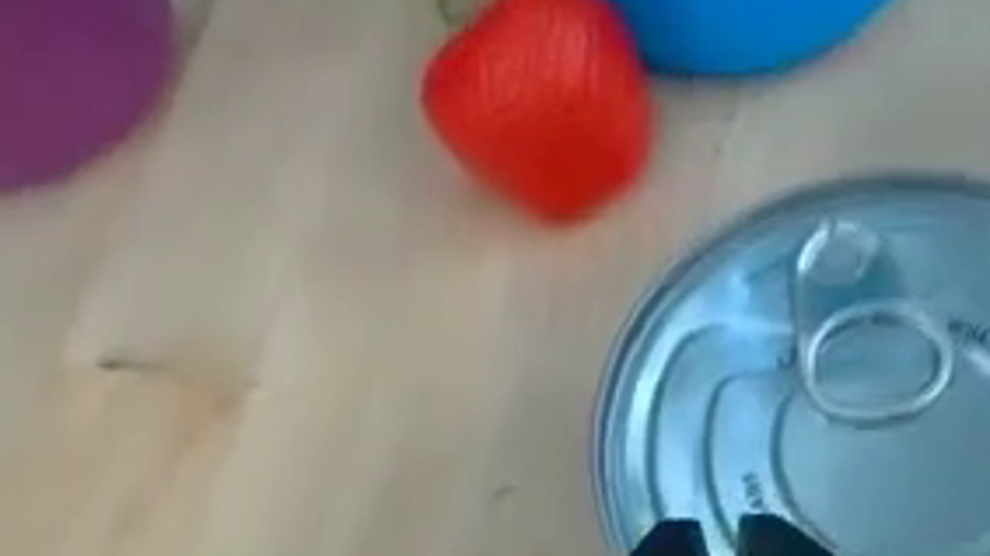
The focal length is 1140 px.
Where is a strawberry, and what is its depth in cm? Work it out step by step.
Location: (533, 92)
Edge pixels: (477, 18), (629, 183)
Span in the image = √((629 - 477)² + (183 - 18)²) = 224 px
Physical span ≈ 4.0 cm
Depth = focal length · physical span / span in the image = 1140 · 4.0 / 224 = 20.4 cm
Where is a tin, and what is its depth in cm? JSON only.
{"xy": [904, 372], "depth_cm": 16.0}
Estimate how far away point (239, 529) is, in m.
0.200
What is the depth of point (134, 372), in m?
0.218
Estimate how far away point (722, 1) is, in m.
0.206
